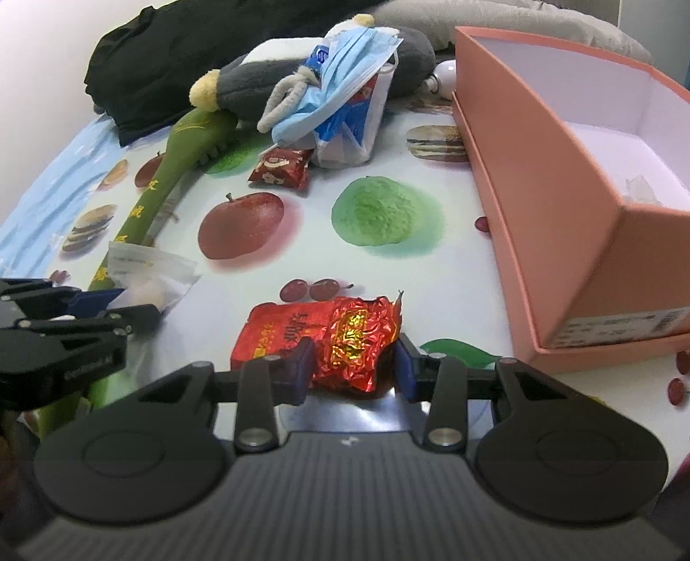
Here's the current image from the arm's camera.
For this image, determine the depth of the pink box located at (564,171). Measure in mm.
Around 104 mm.
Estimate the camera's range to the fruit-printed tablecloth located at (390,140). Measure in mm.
Around 333 mm.
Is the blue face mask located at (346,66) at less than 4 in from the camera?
No.
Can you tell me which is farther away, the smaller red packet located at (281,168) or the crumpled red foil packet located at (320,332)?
The smaller red packet.
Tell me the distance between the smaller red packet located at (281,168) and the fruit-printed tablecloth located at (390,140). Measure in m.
Around 0.131 m.
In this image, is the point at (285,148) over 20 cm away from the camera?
Yes.
